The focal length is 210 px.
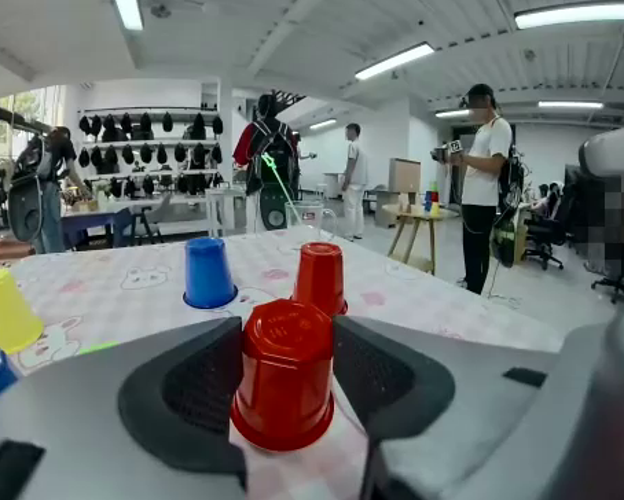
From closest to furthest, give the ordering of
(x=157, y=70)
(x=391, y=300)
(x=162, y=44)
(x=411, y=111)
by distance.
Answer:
(x=391, y=300) < (x=162, y=44) < (x=157, y=70) < (x=411, y=111)

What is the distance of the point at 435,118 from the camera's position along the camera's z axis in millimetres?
4285

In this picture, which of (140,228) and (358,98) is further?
(358,98)

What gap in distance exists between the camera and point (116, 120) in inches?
64.63

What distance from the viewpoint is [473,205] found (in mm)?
1312

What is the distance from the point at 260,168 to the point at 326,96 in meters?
3.296

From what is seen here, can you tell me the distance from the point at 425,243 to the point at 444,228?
148.6 centimetres

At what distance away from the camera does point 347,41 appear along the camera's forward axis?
2035 mm

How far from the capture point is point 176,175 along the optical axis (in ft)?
7.593

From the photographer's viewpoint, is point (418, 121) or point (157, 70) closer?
point (157, 70)

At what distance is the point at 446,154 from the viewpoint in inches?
47.73

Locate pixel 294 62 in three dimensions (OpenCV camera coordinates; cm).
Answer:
(-20.4, -309.2, 261.5)

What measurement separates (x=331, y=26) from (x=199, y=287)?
3.183 metres

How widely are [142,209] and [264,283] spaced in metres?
2.410

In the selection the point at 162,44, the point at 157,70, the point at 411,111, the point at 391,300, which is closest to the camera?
the point at 391,300

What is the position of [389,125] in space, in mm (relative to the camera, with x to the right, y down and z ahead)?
(1882, -2817, 4216)

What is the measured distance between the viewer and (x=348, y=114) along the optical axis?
16.011ft

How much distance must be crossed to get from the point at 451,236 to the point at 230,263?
401.2 centimetres

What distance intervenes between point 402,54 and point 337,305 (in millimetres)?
2971

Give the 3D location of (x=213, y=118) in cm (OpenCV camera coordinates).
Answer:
(-136.1, -182.9, 235.3)

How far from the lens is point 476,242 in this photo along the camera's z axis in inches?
54.13

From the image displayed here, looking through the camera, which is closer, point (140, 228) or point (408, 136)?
point (140, 228)

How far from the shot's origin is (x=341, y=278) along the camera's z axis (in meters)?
0.234
